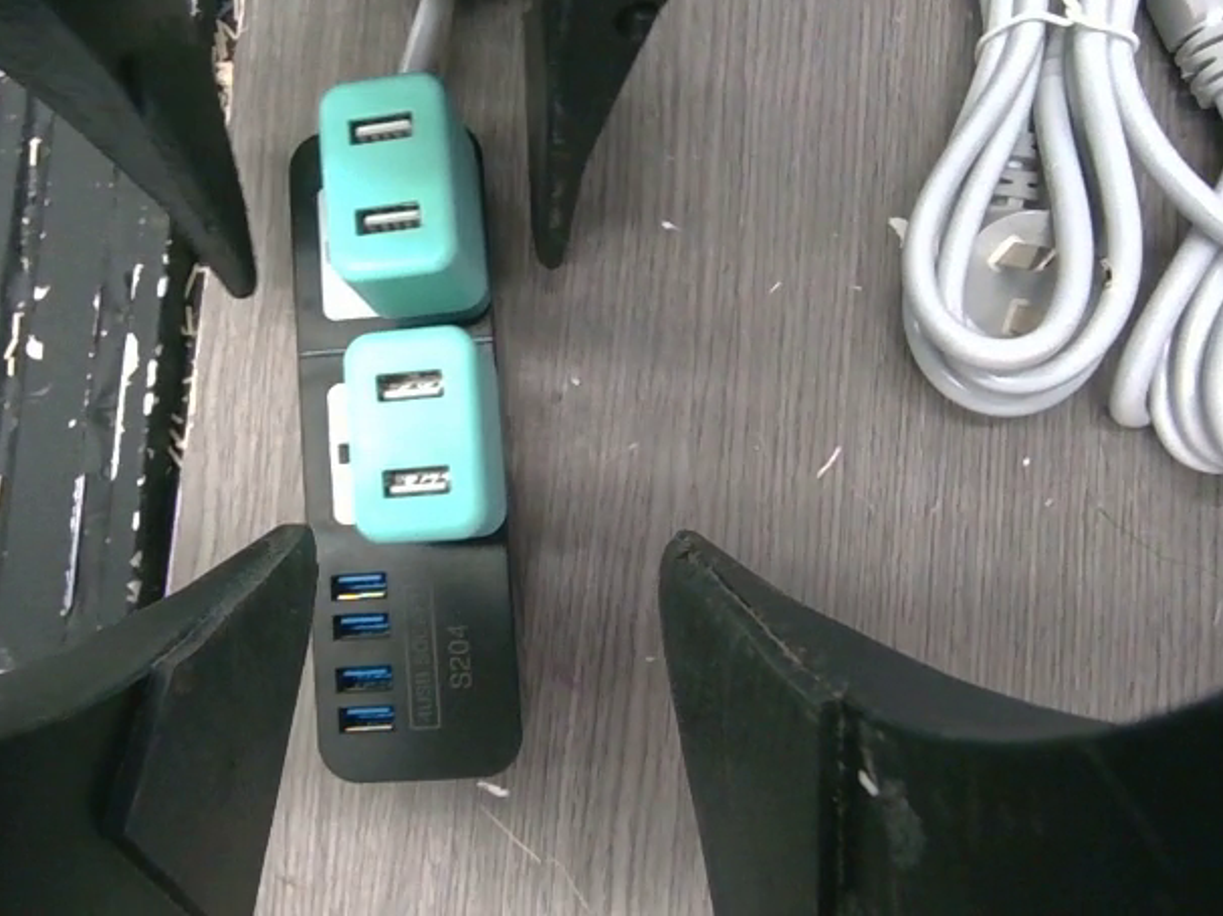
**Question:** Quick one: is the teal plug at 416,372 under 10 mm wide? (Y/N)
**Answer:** N

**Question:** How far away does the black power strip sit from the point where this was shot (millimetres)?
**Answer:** 204

